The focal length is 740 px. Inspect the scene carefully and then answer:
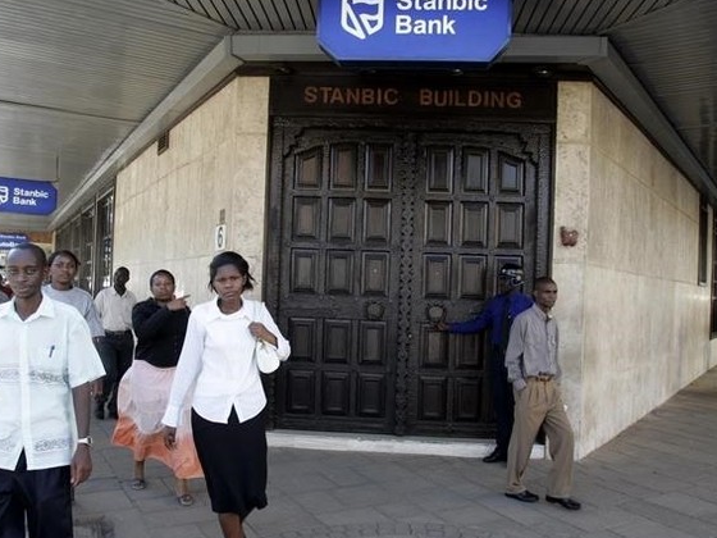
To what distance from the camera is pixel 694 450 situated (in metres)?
7.67

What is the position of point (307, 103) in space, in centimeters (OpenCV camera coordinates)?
(-48, -159, 716)

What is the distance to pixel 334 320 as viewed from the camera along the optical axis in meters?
7.19

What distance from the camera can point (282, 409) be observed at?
7.25 metres

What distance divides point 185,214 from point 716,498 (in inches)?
252

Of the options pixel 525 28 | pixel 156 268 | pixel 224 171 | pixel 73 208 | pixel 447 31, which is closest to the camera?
pixel 447 31

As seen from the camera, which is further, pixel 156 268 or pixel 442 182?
pixel 156 268

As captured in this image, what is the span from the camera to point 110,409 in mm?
9018

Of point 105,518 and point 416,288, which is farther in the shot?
point 416,288

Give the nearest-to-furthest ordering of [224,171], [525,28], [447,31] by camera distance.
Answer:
[447,31]
[525,28]
[224,171]

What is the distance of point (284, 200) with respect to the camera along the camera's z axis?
23.7ft

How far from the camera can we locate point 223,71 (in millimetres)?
7392

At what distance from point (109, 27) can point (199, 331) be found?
13.0 feet

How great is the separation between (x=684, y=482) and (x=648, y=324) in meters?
3.47

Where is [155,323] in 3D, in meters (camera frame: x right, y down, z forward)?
(-1.46, 0.39, 5.46)

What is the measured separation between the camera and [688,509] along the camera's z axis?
5.50 metres

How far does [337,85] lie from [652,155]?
177 inches

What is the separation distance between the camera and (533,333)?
5.42 metres

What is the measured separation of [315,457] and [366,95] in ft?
11.2

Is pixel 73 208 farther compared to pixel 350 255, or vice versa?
pixel 73 208

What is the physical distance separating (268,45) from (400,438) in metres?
3.81

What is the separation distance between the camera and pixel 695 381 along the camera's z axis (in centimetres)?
1397

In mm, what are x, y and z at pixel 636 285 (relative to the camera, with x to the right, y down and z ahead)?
(3328, 191, 8703)
